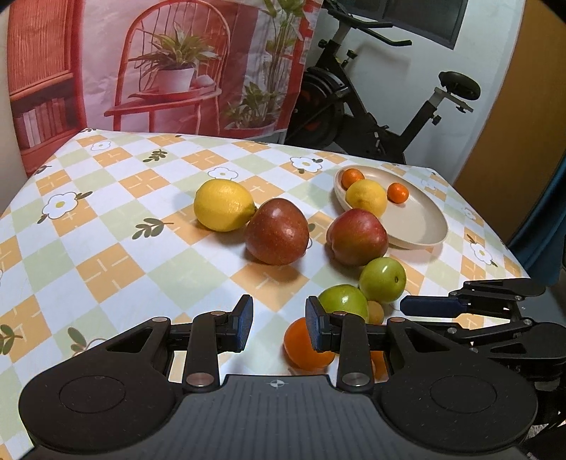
nearest pick (pixel 174,69, pixel 309,179) - pixel 309,179
nearest pick (pixel 65,329, pixel 145,355) - pixel 145,355
nearest pick (pixel 410,160, pixel 211,115) - pixel 211,115
measured depth of pixel 131,288 - 0.210 meters
pixel 309,179 to pixel 410,160 straight line - 1.283 meters
